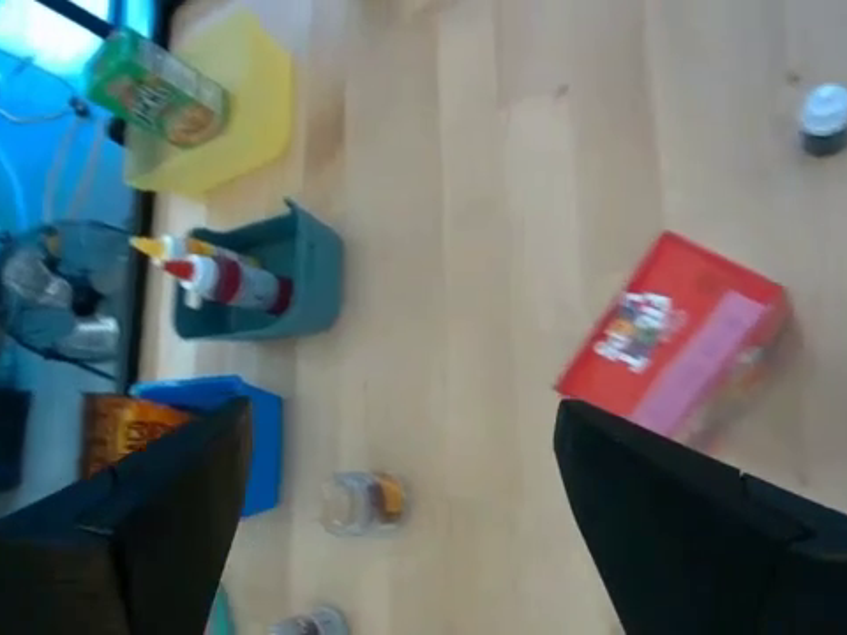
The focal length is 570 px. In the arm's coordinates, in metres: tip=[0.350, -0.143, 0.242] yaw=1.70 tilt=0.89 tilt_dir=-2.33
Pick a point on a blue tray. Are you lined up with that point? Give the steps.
Blue tray: at (311, 254)
Where the gripper would land if lowered straight down: (659, 470)
Offset right in the picture ≈ -0.201 m
Offset up in the picture ≈ 0.159 m
Picture right, in the arm's axes = (cos(yaw), sin(yaw)) = (cos(1.70), sin(1.70)) = (-0.129, 0.992)
Picture up, in the arm's axes = (-sin(yaw), cos(yaw)) = (-0.992, -0.129)
Move = offset right × picture right + offset up × picture up = -0.201 × (-0.129, 0.992) + 0.159 × (-0.992, -0.129) = (-0.132, -0.220) m
Goal = tip + move = (0.350, -0.143) + (-0.132, -0.220) = (0.218, -0.363) m
Length of the move = √((-0.132)² + (-0.220)²) = 0.257 m
Lined up (within 0.02 m)? 0.257 ≥ 0.02, so no
